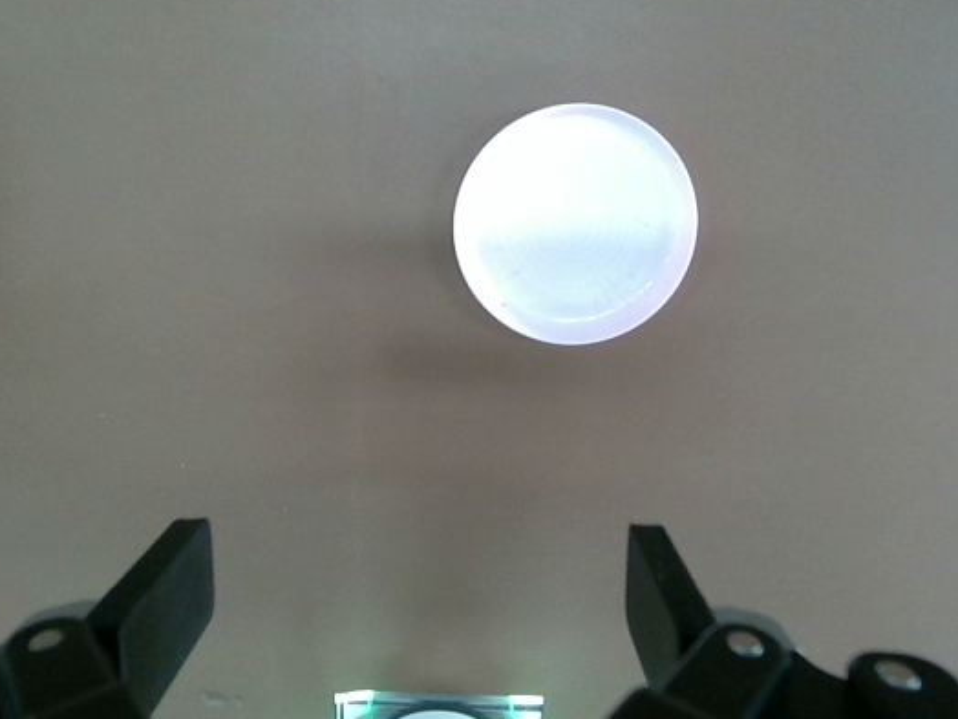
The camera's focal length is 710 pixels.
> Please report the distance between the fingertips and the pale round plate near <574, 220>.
roughly 414mm
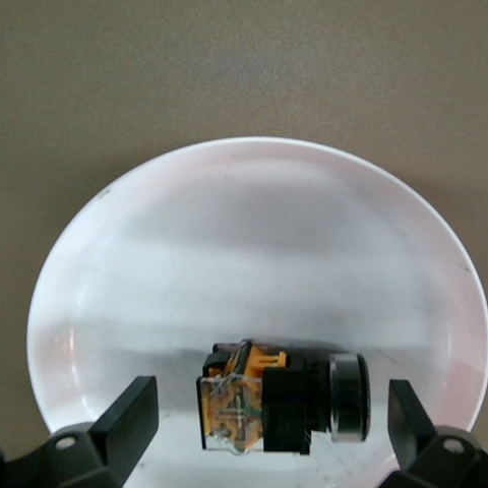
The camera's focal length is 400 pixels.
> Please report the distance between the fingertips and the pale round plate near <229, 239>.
roughly 65mm
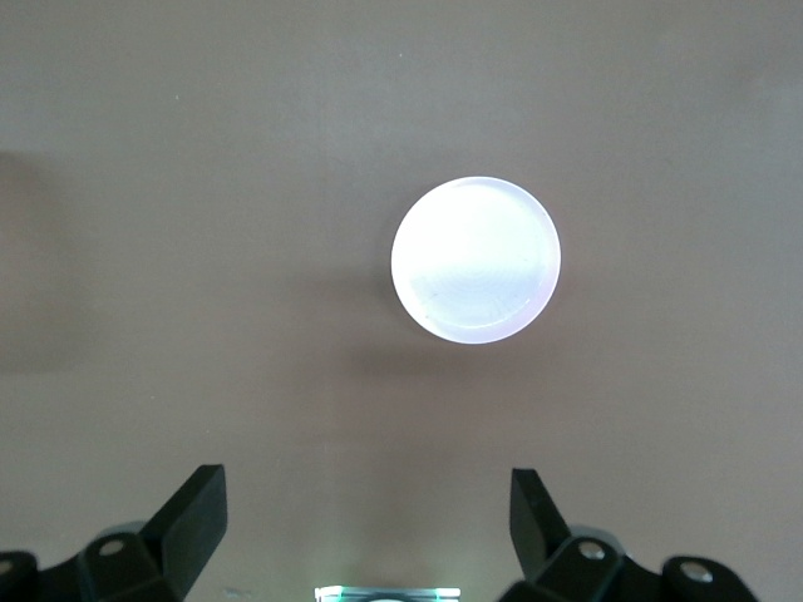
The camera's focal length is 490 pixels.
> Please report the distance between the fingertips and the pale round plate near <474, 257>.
roughly 409mm
